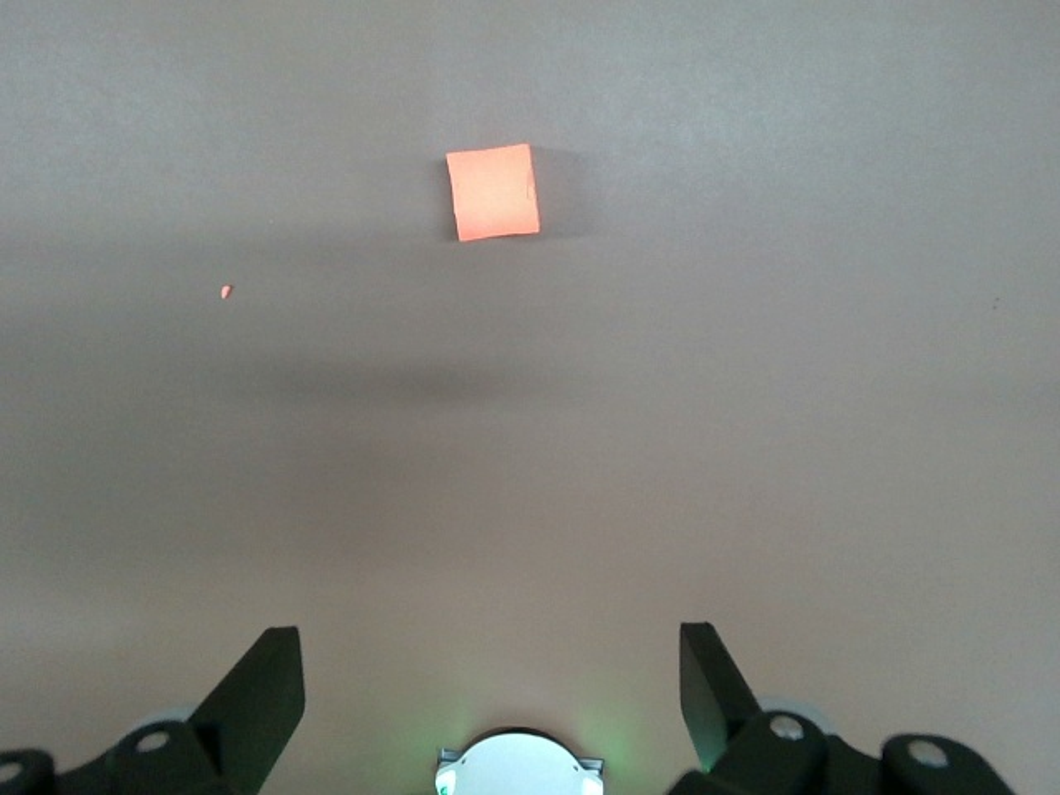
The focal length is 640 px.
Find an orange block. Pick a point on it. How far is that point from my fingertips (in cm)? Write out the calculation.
Where the fingertips would meet: at (491, 633), depth ≈ 16.4 cm
Orange block: at (494, 194), depth ≈ 46.5 cm
Ahead = object depth - fingertip depth = 46.5 - 16.4 = 30.1 cm
Right of the fingertips ≈ -1.8 cm
Down from the fingertips ≈ -20.9 cm
Total distance = √(ahead² + right² + down²) = √(30.1² + (-1.8)² + (-20.9)²) = 36.7 cm
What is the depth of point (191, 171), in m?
0.520
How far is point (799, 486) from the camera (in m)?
0.592
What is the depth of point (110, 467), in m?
0.617
